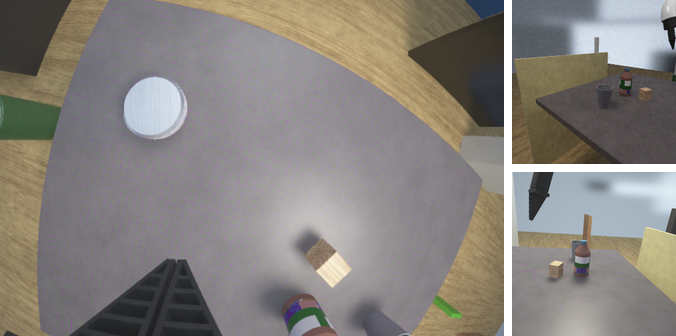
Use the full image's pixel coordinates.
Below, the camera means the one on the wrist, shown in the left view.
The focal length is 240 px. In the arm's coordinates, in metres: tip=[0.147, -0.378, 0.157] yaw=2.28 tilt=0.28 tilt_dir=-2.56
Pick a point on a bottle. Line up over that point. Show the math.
Bottle: pixel (311, 333)
Going straight down, the gripper lands at: (206, 185)
Offset right in the picture ≈ 0.145 m
Offset up in the picture ≈ -0.185 m
Picture right, in the arm's axes = (cos(yaw), sin(yaw)) = (cos(2.28), sin(2.28)) = (-0.651, 0.759)
Picture up, in the arm's axes = (-sin(yaw), cos(yaw)) = (-0.759, -0.651)
Move = offset right × picture right + offset up × picture up = 0.145 × (-0.651, 0.759) + (-0.185) × (-0.759, -0.651) = (0.046, 0.230) m
New position = tip + move = (0.147, -0.378) + (0.046, 0.230) = (0.193, -0.148) m
Distance to move = √(0.046² + 0.230²) = 0.235 m
Lined up before moving (within 0.02 m)? 0.235 ≥ 0.02, so no
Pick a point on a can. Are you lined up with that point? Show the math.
Can: pixel (155, 107)
Going straight down, the gripper lands at: (206, 185)
Offset right in the picture ≈ -0.066 m
Offset up in the picture ≈ 0.104 m
Picture right, in the arm's axes = (cos(yaw), sin(yaw)) = (cos(2.28), sin(2.28)) = (-0.651, 0.759)
Picture up, in the arm's axes = (-sin(yaw), cos(yaw)) = (-0.759, -0.651)
Move = offset right × picture right + offset up × picture up = -0.066 × (-0.651, 0.759) + 0.104 × (-0.759, -0.651) = (-0.036, -0.118) m
New position = tip + move = (0.147, -0.378) + (-0.036, -0.118) = (0.111, -0.496) m
Distance to move = √((-0.036)² + (-0.118)²) = 0.123 m
Lined up (within 0.02 m)? 0.123 ≥ 0.02, so no
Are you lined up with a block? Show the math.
Block: pixel (327, 262)
Going straight down, the gripper lands at: (206, 185)
Offset right in the picture ≈ 0.166 m
Offset up in the picture ≈ -0.095 m
Picture right, in the arm's axes = (cos(yaw), sin(yaw)) = (cos(2.28), sin(2.28)) = (-0.651, 0.759)
Picture up, in the arm's axes = (-sin(yaw), cos(yaw)) = (-0.759, -0.651)
Move = offset right × picture right + offset up × picture up = 0.166 × (-0.651, 0.759) + (-0.095) × (-0.759, -0.651) = (-0.036, 0.188) m
New position = tip + move = (0.147, -0.378) + (-0.036, 0.188) = (0.111, -0.190) m
Distance to move = √((-0.036)² + 0.188²) = 0.191 m
Lined up (within 0.02 m)? 0.191 ≥ 0.02, so no
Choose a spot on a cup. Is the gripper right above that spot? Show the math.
Cup: pixel (384, 335)
Going straight down, the gripper lands at: (206, 185)
Offset right in the picture ≈ 0.315 m
Offset up in the picture ≈ -0.250 m
Picture right, in the arm's axes = (cos(yaw), sin(yaw)) = (cos(2.28), sin(2.28)) = (-0.651, 0.759)
Picture up, in the arm's axes = (-sin(yaw), cos(yaw)) = (-0.759, -0.651)
Move = offset right × picture right + offset up × picture up = 0.315 × (-0.651, 0.759) + (-0.250) × (-0.759, -0.651) = (-0.015, 0.402) m
New position = tip + move = (0.147, -0.378) + (-0.015, 0.402) = (0.132, 0.024) m
Distance to move = √((-0.015)² + 0.402²) = 0.402 m
Lined up (within 0.02 m)? 0.402 ≥ 0.02, so no
